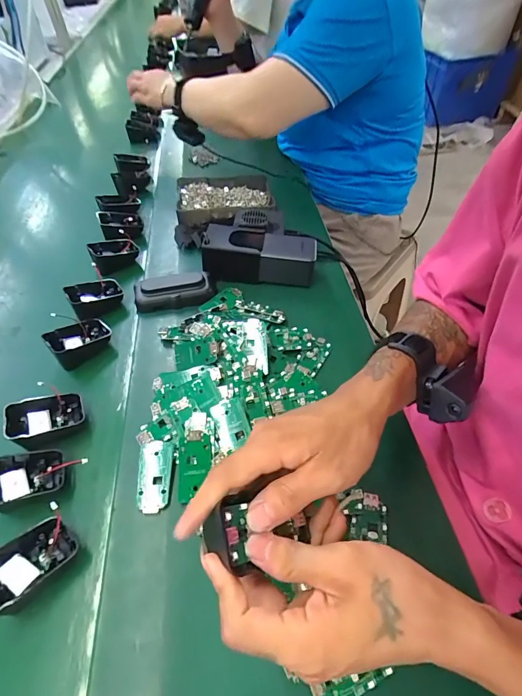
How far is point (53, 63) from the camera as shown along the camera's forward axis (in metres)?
1.596

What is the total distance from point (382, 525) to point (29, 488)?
319 mm

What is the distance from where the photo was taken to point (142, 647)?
0.261m

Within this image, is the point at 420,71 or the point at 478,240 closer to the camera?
the point at 478,240

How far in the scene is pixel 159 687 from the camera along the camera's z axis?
0.806ft

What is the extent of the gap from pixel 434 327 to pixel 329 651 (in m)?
0.275

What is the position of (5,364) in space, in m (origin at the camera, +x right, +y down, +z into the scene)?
(-0.325, 0.021, 0.464)

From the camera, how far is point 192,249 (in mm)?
569

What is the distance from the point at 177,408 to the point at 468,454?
29.5 centimetres

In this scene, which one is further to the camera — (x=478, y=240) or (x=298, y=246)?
(x=298, y=246)

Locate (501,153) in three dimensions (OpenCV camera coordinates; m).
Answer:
(0.179, -0.145, 0.272)

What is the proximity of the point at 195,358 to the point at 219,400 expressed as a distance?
0.066 m

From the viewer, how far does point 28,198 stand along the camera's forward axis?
0.724 m

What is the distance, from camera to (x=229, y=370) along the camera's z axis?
1.330 ft

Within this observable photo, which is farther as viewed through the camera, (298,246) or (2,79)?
(2,79)

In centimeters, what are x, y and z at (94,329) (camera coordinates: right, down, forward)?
(-21.2, -2.3, 46.6)

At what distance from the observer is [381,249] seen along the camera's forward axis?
2.782 ft

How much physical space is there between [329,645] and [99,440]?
11.52 inches

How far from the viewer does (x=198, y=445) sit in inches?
13.67

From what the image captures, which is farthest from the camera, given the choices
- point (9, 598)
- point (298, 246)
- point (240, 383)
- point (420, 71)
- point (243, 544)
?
point (420, 71)

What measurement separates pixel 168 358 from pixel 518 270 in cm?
35.4

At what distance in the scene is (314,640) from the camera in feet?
0.596

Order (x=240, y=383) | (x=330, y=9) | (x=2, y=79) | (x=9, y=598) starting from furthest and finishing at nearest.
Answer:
(x=2, y=79)
(x=330, y=9)
(x=240, y=383)
(x=9, y=598)
